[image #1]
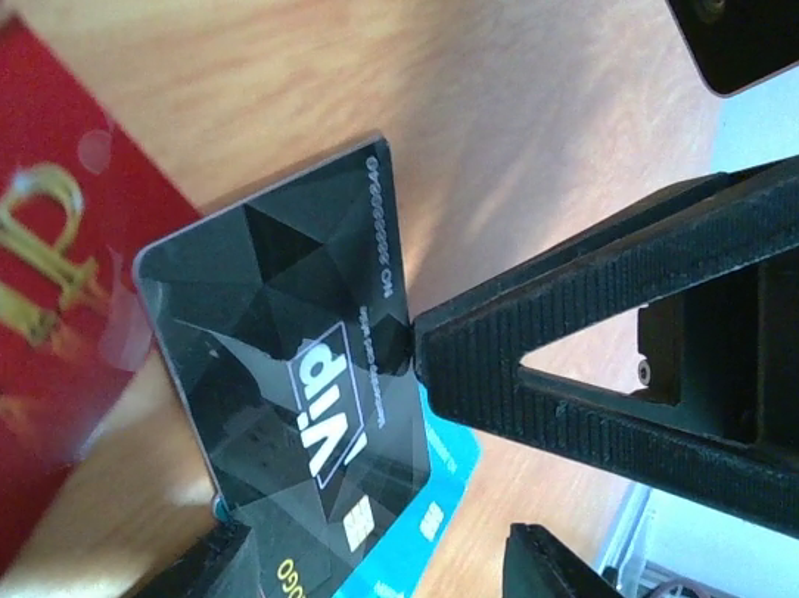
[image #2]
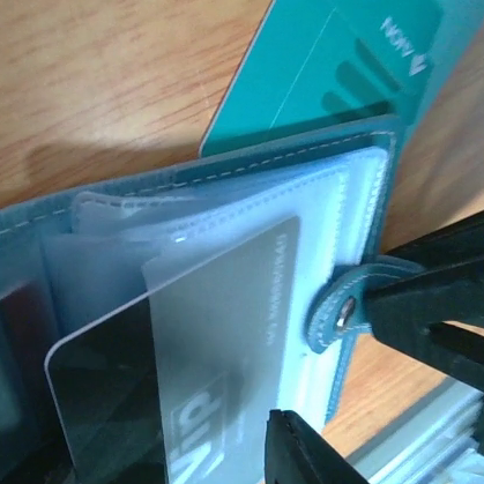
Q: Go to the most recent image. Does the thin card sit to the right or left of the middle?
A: Left.
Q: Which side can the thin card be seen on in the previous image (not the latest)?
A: Left.
